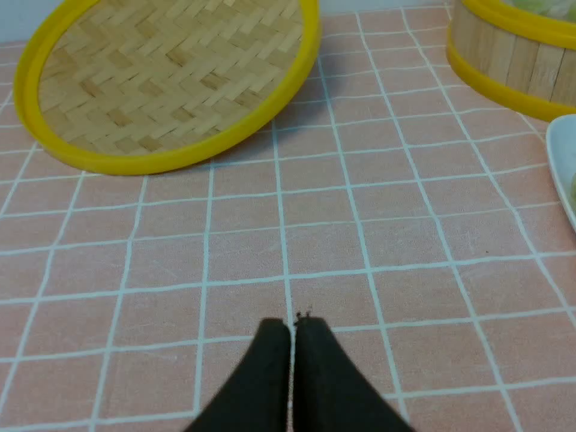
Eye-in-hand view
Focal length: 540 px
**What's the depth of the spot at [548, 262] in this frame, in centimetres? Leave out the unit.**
31.1

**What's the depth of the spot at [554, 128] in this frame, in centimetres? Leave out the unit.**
36.0

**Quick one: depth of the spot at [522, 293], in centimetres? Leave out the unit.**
29.5

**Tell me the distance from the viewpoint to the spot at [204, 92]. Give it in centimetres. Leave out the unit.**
44.4

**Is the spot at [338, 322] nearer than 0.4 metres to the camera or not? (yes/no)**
yes

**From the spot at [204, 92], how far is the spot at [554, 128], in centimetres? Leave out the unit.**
26.0

